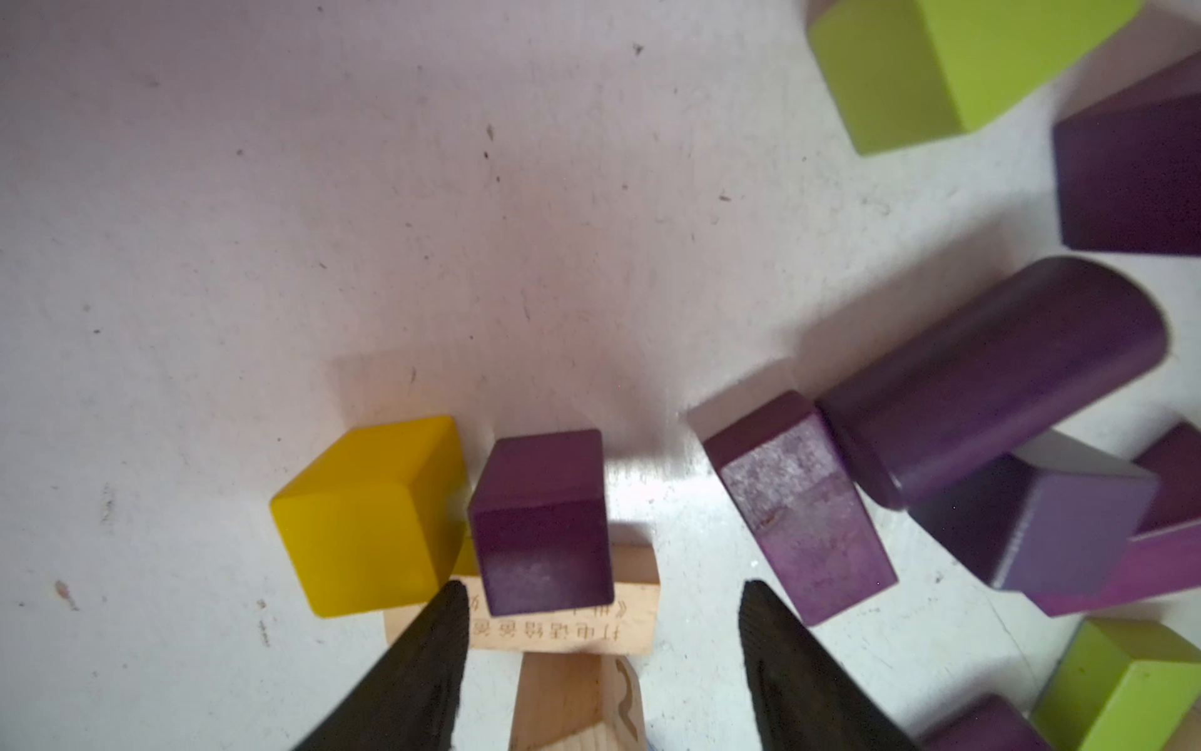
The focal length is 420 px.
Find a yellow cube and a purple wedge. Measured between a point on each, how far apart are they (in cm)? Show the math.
Yellow cube: pixel (371, 514), depth ≈ 8.5 cm
Purple wedge: pixel (799, 507), depth ≈ 10.6 cm
Offset across the image ≈ 9.7 cm
Depth offset = 10.6 − 8.5 = 2.1 cm
Distance = √(offset across the image² + depth offset²) = √(9.7² + 2.1²) = 9.9 cm
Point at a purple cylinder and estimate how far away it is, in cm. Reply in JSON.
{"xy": [995, 371], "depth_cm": 8.6}
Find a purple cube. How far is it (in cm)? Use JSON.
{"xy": [540, 520], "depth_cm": 8.8}
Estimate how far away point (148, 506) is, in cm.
11.7
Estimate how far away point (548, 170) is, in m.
0.095
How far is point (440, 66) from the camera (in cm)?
8.9
